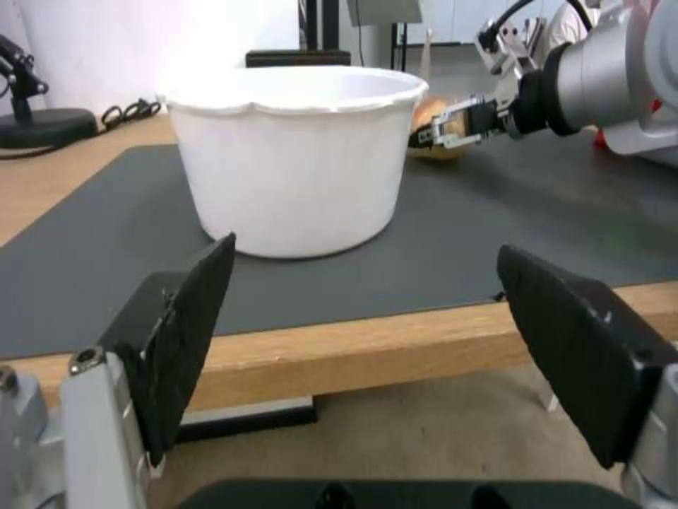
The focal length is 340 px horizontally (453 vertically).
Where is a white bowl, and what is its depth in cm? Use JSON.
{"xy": [293, 150], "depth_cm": 22.7}
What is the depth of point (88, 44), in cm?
69.1
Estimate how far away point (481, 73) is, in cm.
303.2
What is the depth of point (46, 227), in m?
0.312
